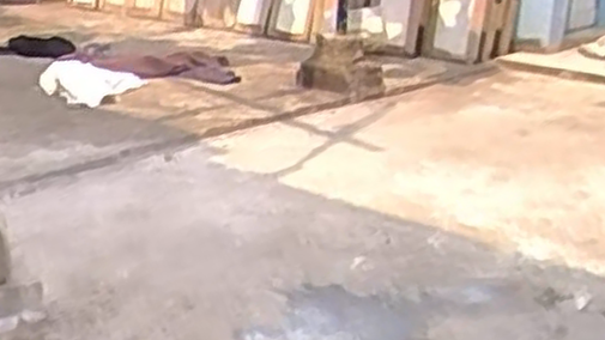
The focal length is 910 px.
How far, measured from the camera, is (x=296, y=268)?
1.743 meters

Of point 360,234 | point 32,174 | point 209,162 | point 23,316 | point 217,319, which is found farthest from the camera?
point 209,162

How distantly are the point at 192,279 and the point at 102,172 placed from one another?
657 millimetres

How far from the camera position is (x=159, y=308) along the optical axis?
156.7cm

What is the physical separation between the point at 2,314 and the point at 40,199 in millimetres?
733

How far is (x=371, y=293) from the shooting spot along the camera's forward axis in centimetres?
166.5

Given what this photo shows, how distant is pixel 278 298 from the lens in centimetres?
161.9

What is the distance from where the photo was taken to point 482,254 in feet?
6.214

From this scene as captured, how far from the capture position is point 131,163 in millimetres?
2322

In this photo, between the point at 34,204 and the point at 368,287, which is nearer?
the point at 368,287

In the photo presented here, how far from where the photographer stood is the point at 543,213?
2.177 metres

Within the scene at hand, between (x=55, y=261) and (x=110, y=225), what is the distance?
0.221 m

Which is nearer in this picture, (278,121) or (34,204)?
(34,204)

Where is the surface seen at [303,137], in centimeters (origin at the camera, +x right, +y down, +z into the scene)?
(0.3, -9.6, 268.1)

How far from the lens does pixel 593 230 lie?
6.665 ft

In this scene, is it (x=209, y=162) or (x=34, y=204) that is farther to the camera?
(x=209, y=162)

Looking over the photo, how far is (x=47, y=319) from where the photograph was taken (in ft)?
4.674

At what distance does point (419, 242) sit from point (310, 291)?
0.317 m

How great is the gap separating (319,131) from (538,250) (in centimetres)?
89.5

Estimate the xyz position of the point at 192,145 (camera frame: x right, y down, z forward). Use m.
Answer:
(-0.306, -0.068, 2.534)

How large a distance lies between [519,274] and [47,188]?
1.075 meters

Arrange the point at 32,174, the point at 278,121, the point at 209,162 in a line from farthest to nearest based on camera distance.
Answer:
the point at 278,121, the point at 209,162, the point at 32,174

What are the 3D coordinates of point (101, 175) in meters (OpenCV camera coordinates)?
(-0.491, 0.013, 2.223)
